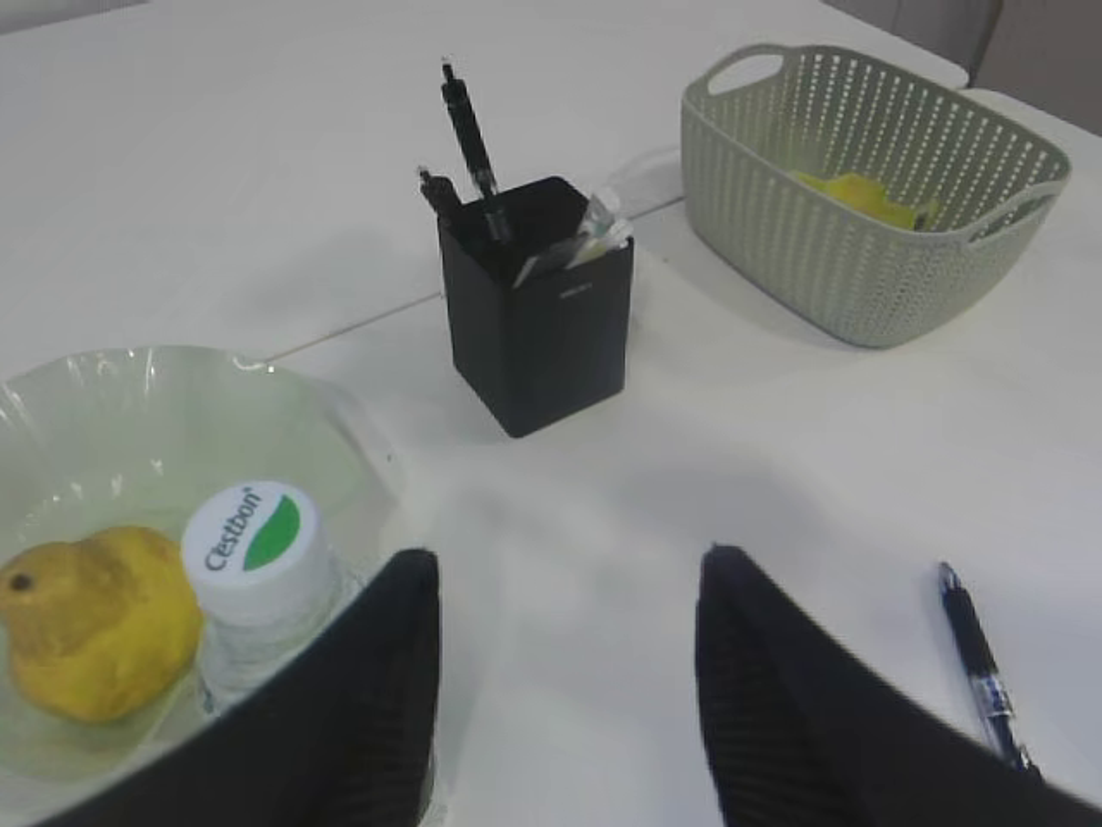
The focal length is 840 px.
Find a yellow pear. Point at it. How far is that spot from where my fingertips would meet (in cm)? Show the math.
Where the fingertips would meet: at (568, 608), depth: about 12.0 cm
Yellow pear: at (100, 615), depth: about 31.2 cm
Forward = object depth - fingertip depth = 31.2 - 12.0 = 19.2 cm
Right of the fingertips: about -16.7 cm
Down from the fingertips: about 5.2 cm
Distance = sqrt(forward^2 + right^2 + down^2) = sqrt(19.2^2 + (-16.7)^2 + 5.2^2) = 26.0 cm
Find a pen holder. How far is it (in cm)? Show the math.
Location: (538, 345)
Opposite edges: (529, 185), (557, 420)
Size in pixels = sqrt((557 - 529)^2 + (420 - 185)^2) = 237 px
True size: about 12.7 cm
Distance from the camera = focal length * true size / size in pixels = 840 * 12.7 / 237 = 45.0 cm
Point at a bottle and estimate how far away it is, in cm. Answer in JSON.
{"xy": [269, 578], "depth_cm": 19.4}
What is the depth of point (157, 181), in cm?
64.8
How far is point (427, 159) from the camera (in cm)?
67.1
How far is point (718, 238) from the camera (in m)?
0.56
